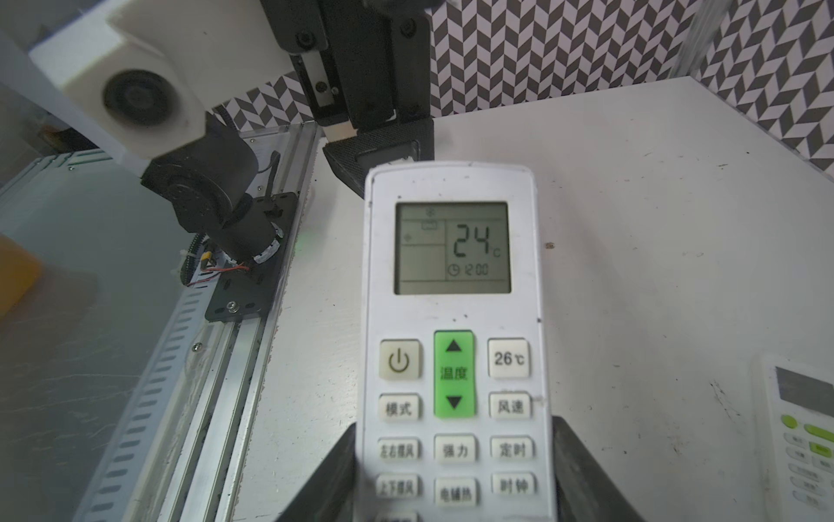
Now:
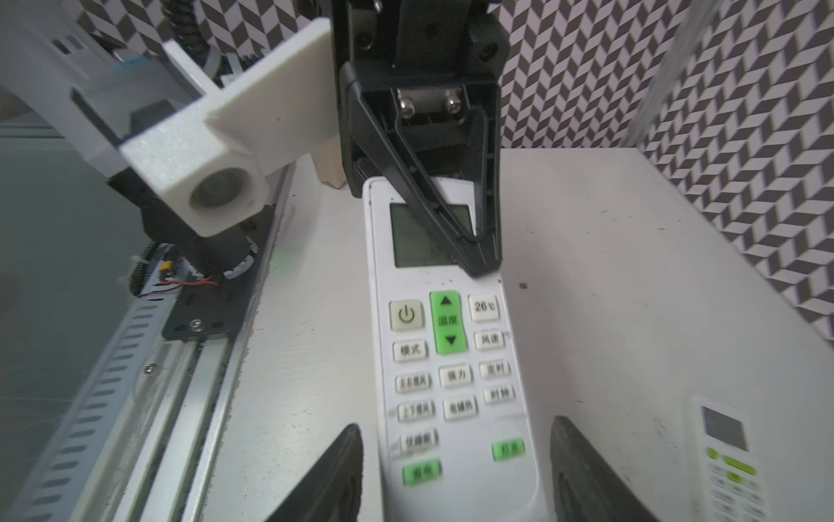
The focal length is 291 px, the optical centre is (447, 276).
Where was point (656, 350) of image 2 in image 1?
[715, 305]
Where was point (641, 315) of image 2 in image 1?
[695, 266]
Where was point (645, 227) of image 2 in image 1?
[702, 166]
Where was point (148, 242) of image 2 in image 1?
[191, 237]
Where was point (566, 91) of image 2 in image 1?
[597, 22]
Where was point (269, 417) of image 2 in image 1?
[296, 388]
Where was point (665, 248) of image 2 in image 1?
[728, 186]
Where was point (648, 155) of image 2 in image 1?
[706, 83]
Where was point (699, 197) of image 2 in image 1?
[776, 122]
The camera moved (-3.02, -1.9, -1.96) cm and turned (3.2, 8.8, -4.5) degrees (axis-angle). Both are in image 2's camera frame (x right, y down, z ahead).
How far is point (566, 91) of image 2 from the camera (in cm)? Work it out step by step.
Same point in image 1: (597, 22)
Lens distortion: small, but non-square pixels can throw off triangulation
Estimated depth ≈ 60.5 cm
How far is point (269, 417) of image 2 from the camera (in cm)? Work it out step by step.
Same point in image 1: (296, 388)
Lens distortion: small
Corrected for the turn = (296, 388) rotated by (-3.2, -8.8, 4.5) degrees = (219, 404)
Shift in x = 219 − 269 = -50 px
Pixels from centre = 219 − 447 = -228 px
Depth = (focal length × move right − pixels from centre × move ahead) ÷ shift = (291 × (-3.02) − (-228) × (-1.96)) ÷ (-50) = (-878.82 − 446.88) ÷ (-50) = -1325.7 ÷ (-50) = 26.5 cm
